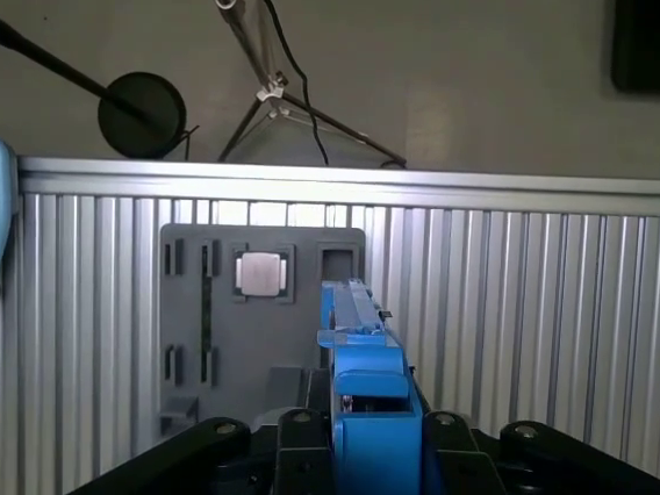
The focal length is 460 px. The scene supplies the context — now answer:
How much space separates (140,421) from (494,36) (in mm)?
1282

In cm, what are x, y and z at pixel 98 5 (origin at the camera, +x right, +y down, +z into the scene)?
(-64.4, -67.3, 122.9)

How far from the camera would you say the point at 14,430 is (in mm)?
473

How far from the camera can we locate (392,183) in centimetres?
46.3

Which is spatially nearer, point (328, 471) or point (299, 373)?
point (328, 471)

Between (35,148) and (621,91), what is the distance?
5.457 feet

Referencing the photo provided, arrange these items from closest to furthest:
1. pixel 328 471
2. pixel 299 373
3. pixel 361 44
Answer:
pixel 328 471 → pixel 299 373 → pixel 361 44

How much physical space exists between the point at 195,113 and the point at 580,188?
3.483 feet

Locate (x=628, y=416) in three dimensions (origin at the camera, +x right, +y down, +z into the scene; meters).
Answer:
(0.315, 0.178, 0.485)

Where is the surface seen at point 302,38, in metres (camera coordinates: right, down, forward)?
(-0.076, -0.579, 1.247)

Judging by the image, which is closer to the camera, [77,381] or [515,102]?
[77,381]

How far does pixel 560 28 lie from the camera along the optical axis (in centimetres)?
126.0

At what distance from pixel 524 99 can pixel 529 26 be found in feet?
0.666

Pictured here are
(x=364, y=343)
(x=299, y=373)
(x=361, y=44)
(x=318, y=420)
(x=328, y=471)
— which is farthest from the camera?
(x=361, y=44)

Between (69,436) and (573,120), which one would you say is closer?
(69,436)

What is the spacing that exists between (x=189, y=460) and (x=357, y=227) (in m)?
0.387

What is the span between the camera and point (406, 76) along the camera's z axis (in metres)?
1.262

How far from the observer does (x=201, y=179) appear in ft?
1.508

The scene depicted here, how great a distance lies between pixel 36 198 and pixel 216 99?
878 mm

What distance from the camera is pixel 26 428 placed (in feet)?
1.553

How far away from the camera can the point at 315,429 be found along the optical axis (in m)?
0.097

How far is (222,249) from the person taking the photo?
1.487 feet

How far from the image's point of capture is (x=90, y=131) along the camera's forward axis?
1265 millimetres
